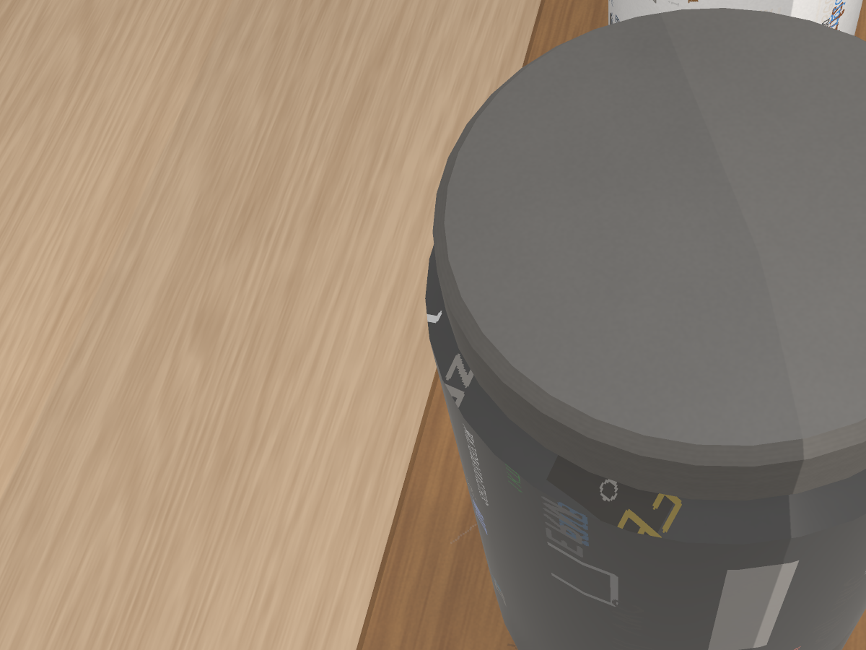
> Which one is closer to the lens, pixel <782, 605> or pixel <318, 358>, in this image?
Pixel <782, 605>.
> Which one is closer to the lens, pixel <355, 293> or pixel <663, 61>, in this image?
Pixel <663, 61>.
> Which one is closer to the lens, pixel <647, 11> or pixel <512, 282>, in this image?
Pixel <512, 282>.
